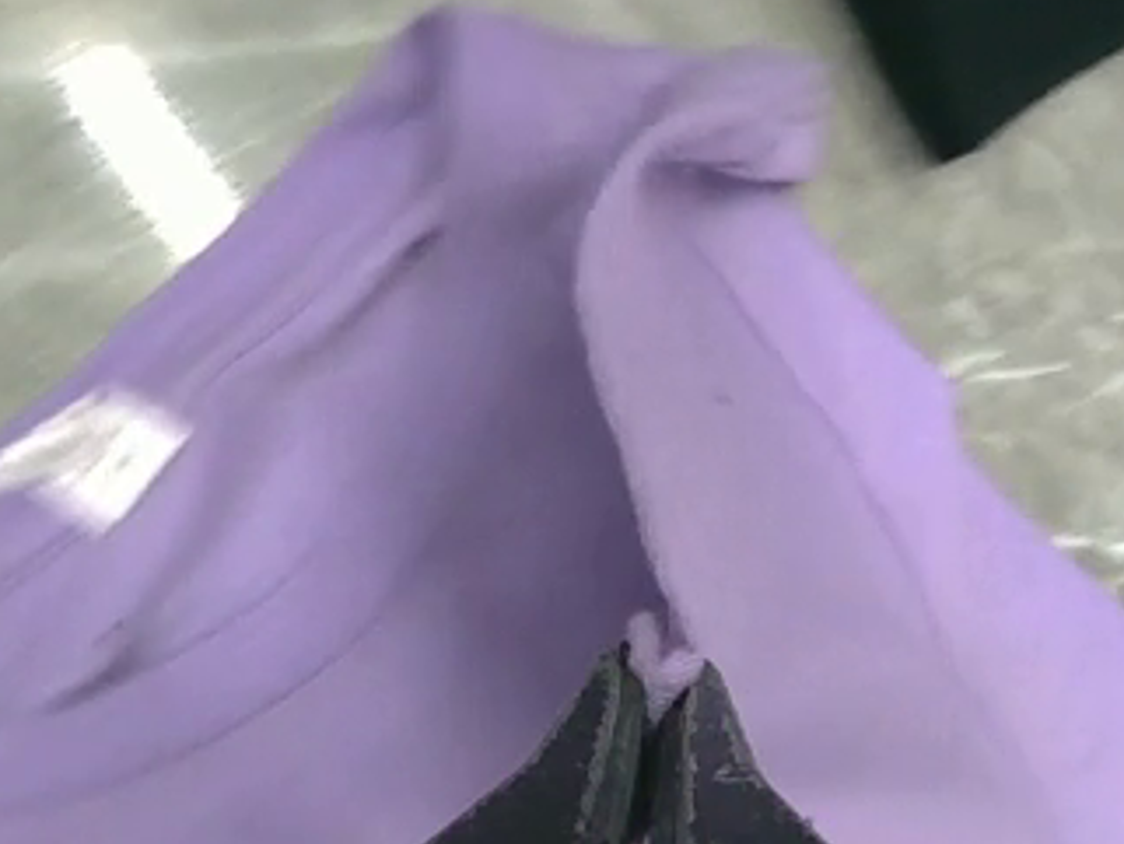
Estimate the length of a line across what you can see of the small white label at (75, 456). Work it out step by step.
Real size ≈ 2.4 cm
Edges: (49, 417), (117, 519)
Size in the image = √((117 - 49)² + (519 - 417)²) = 123 px
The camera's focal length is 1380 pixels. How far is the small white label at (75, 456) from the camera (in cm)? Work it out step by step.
Depth = focal length × real size / size in the image = 1380 × 2.4 / 123 = 26.9 cm
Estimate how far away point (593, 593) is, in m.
0.307
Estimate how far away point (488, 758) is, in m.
0.303
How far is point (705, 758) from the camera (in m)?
0.111
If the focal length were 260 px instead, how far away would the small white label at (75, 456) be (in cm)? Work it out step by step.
Depth = focal length × real size / size in the image = 260 × 2.4 / 123 = 5.1 cm
